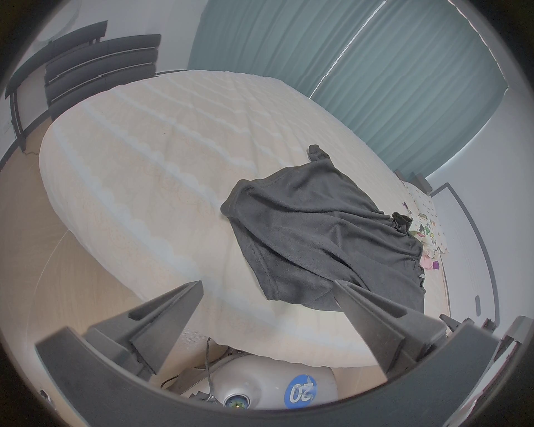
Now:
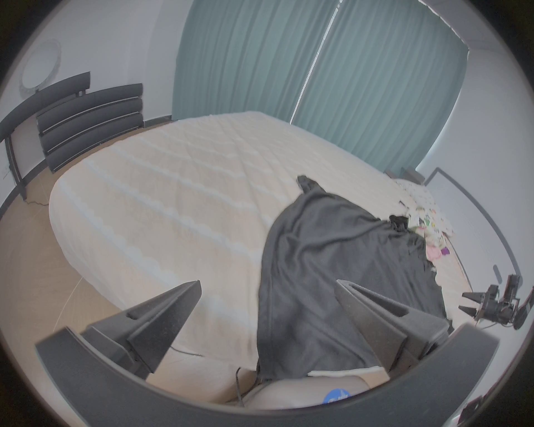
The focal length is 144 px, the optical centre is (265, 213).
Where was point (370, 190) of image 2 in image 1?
[378, 183]
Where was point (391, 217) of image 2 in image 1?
[395, 214]
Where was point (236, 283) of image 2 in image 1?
[214, 247]
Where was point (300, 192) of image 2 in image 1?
[308, 161]
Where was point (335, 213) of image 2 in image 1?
[340, 192]
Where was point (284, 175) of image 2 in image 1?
[293, 143]
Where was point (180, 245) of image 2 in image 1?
[158, 193]
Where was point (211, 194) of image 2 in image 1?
[206, 144]
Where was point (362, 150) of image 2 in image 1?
[377, 144]
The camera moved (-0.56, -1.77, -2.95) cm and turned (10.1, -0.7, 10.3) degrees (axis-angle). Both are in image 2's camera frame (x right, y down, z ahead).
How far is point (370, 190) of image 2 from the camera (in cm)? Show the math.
In image 1: (378, 183)
Lens distortion: too large to triangulate
Depth ≈ 57.7 cm
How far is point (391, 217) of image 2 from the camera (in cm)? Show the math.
In image 1: (395, 214)
Lens distortion: too large to triangulate
Depth ≈ 40.0 cm
